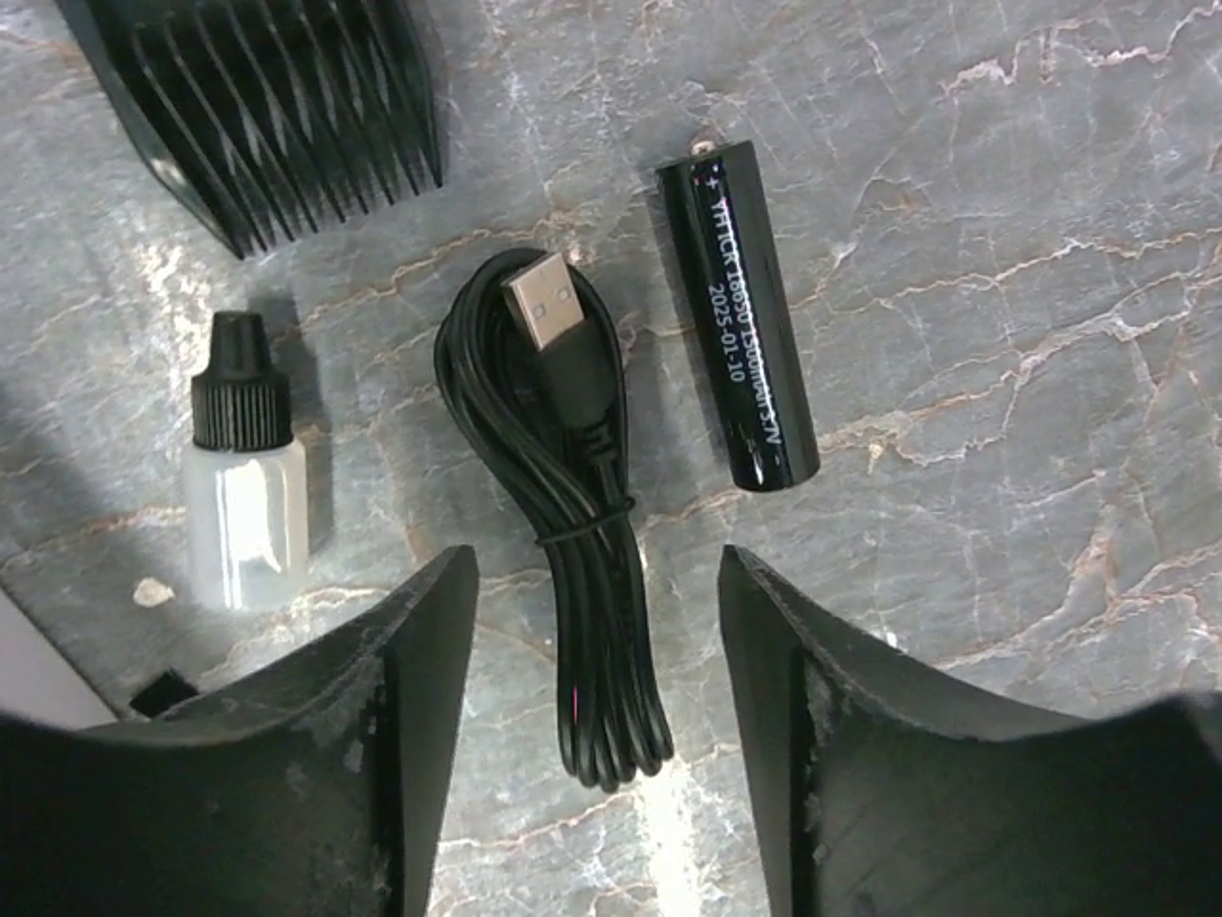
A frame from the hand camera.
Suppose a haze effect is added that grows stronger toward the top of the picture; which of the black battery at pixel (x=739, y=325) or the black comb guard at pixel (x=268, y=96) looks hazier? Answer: the black comb guard
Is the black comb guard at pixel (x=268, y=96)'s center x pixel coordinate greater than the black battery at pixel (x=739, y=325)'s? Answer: no
